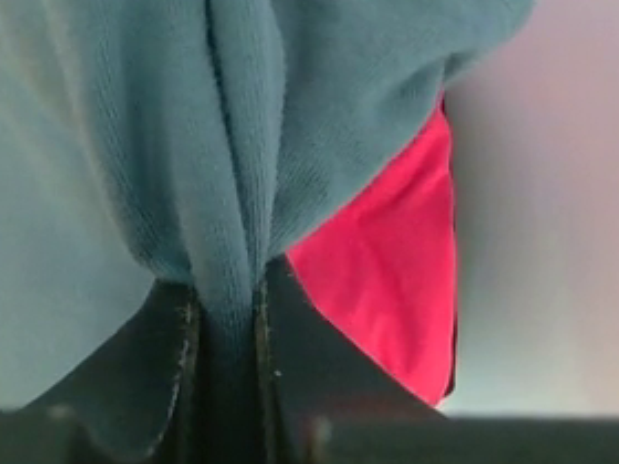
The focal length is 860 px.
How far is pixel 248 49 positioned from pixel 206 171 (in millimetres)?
17

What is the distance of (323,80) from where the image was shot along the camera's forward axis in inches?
5.21

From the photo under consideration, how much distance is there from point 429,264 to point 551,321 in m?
0.071

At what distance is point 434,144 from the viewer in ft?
1.421

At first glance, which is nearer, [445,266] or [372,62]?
[372,62]

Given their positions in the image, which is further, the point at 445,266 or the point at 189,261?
the point at 445,266

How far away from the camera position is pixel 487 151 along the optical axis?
0.462 meters

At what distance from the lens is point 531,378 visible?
453 mm

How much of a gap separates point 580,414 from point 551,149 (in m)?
0.128

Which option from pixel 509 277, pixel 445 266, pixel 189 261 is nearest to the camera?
pixel 189 261

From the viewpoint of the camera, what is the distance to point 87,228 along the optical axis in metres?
0.149

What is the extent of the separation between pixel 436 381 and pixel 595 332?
76mm

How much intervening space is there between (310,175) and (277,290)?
2.5cm

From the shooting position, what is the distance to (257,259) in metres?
0.117

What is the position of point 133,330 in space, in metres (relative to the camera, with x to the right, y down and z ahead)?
(-0.020, 0.011, 0.100)

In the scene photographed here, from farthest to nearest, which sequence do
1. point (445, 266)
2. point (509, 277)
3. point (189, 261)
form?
point (509, 277) → point (445, 266) → point (189, 261)

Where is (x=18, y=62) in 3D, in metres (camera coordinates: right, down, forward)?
(-0.048, -0.028, 0.138)

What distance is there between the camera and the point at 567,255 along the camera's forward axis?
1.370ft

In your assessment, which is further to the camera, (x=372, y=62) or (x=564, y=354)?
(x=564, y=354)

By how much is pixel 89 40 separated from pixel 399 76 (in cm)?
5.3

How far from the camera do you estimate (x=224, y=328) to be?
103 mm

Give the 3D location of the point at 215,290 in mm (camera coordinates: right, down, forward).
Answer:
(-12, 7, 111)

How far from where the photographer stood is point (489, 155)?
0.460 metres
